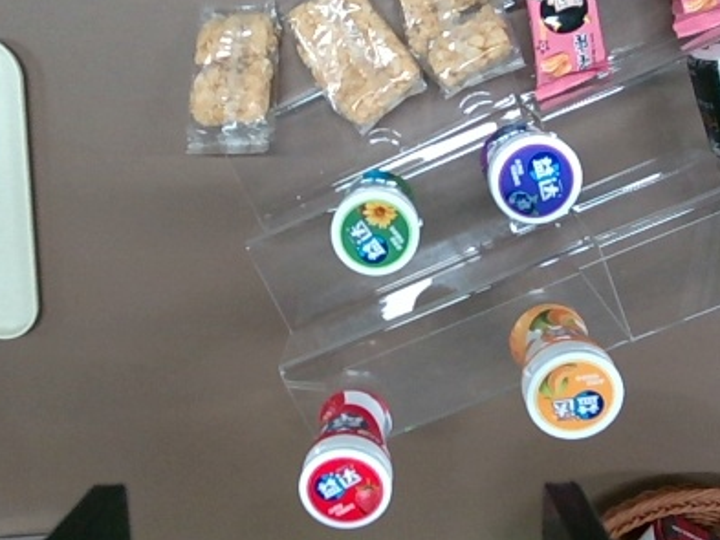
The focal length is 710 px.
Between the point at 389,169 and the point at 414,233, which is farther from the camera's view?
the point at 389,169

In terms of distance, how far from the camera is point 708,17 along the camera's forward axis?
486 mm

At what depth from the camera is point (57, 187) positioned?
0.618 m

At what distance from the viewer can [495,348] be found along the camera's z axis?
63.4cm

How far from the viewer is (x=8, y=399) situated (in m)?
0.682

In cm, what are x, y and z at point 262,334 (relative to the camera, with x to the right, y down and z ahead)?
(-8.7, 5.8, 64.6)

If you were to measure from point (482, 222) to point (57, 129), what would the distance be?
370mm

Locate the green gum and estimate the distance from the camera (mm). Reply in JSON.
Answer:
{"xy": [380, 229], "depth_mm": 436}

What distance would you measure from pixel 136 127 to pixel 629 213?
0.424m

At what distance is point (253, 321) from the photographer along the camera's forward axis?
2.109ft

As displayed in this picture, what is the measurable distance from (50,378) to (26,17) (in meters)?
0.323

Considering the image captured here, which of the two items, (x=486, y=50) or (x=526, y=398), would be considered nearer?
(x=526, y=398)

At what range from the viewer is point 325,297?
2.072 feet

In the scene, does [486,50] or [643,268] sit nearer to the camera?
[486,50]

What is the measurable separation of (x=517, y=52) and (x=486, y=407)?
1.057 ft

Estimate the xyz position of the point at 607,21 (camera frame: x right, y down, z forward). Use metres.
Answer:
(0.196, -0.198, 0.545)

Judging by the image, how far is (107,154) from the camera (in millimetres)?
607

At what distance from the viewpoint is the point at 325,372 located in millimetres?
653
